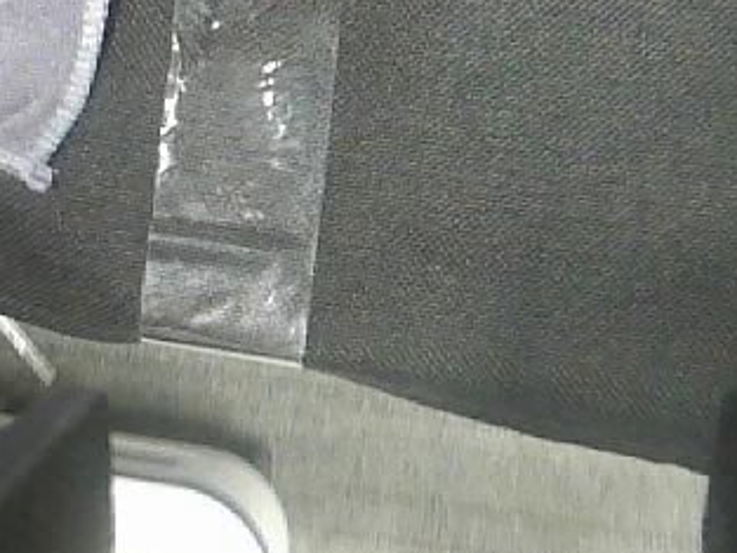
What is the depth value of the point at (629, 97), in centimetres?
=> about 31.6 cm
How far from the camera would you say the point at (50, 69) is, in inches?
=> about 12.6 in
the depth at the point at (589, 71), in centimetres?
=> about 31.6 cm
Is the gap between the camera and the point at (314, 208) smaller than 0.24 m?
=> no
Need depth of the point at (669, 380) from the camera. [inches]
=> about 12.5 in
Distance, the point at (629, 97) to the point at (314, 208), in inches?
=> about 3.6 in
